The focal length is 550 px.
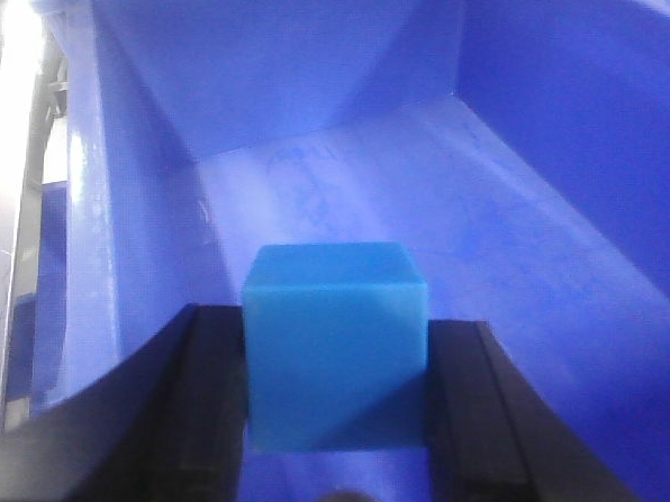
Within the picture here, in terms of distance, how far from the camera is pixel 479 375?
0.091 m

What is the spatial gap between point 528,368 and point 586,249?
10.9 centimetres

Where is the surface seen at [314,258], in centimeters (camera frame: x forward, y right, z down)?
(11.0, -0.4, 0.2)

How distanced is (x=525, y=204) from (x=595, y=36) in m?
0.134

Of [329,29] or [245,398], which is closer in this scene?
[245,398]

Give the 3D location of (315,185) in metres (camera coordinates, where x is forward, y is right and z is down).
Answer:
(0.474, -0.017, -0.056)

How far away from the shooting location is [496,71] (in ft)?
1.547

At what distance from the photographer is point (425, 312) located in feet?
0.320

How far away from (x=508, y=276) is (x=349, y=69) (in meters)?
0.233

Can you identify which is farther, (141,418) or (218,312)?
(218,312)

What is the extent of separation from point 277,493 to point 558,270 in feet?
0.771

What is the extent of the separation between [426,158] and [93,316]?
0.354 meters

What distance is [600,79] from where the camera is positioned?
0.351 m

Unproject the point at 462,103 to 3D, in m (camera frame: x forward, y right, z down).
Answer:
(0.537, 0.123, -0.142)

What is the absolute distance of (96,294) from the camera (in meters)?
0.194

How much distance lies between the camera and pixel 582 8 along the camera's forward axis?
343 mm

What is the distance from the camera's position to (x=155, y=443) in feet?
0.248

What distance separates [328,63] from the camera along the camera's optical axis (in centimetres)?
48.2

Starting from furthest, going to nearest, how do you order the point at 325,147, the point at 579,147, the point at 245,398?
1. the point at 325,147
2. the point at 579,147
3. the point at 245,398

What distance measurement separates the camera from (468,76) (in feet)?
1.689

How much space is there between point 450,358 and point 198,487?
1.77 inches

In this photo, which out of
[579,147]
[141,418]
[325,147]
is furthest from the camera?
[325,147]

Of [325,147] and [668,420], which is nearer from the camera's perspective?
[668,420]
